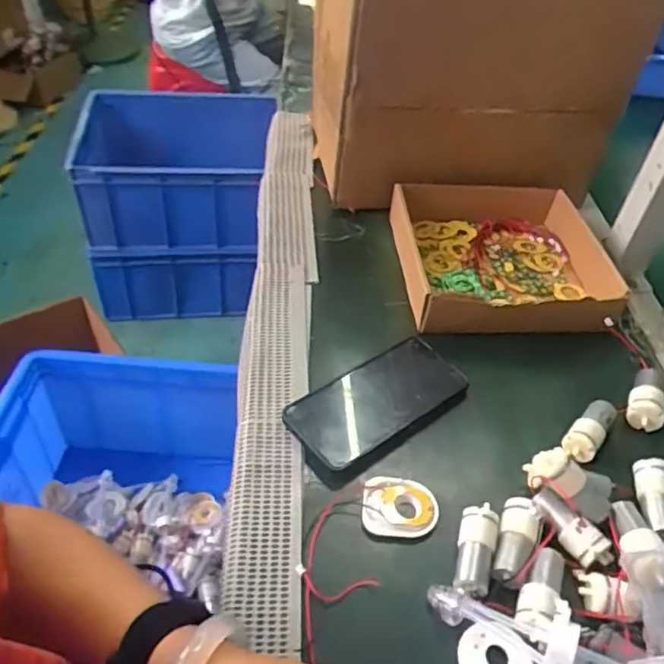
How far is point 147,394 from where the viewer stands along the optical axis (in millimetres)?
967

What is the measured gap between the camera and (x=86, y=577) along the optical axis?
0.351m

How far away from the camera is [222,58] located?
63.44 inches

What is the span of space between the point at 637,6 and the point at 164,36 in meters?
1.351

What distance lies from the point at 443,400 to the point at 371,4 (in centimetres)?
35.7

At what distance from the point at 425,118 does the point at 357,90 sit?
87 millimetres

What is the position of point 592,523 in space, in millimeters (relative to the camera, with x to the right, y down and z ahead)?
(194, 142, 453)

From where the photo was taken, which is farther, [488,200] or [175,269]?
[175,269]

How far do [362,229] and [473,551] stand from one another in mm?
418

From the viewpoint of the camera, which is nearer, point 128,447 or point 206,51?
point 128,447

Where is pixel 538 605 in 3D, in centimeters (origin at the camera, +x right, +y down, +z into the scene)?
(13.7, 18.1, 40.4)

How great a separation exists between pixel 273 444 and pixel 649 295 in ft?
1.532

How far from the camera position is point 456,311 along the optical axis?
592 mm

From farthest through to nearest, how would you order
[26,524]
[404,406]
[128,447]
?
[128,447], [404,406], [26,524]

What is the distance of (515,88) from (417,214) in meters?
0.175

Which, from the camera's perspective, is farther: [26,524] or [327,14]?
[327,14]

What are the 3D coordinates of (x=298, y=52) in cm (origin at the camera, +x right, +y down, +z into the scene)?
(-6.2, -51.1, 111.0)

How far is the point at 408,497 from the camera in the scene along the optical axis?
47.7cm

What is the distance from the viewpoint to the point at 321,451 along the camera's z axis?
0.491 meters

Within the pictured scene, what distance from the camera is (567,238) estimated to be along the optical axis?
733 millimetres

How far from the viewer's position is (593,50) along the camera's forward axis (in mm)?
635

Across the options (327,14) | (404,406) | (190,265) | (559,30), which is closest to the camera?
(404,406)

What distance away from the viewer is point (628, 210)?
68.2cm
